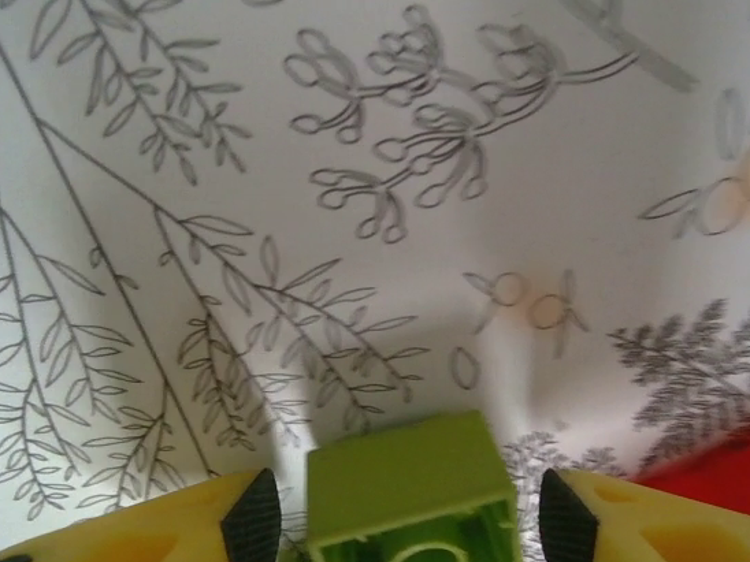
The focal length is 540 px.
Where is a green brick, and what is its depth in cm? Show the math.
Position in the image: (411, 517)
Opposite edges: (307, 531), (516, 515)
Apparent size = √((516 - 307)² + (531 - 515)²) = 210 px
Actual size ≈ 3.1 cm
Distance = focal length · actual size / apparent size = 540 · 3.1 / 210 = 8.0 cm
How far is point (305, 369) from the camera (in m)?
0.090
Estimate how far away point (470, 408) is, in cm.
10.0
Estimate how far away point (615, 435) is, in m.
0.110
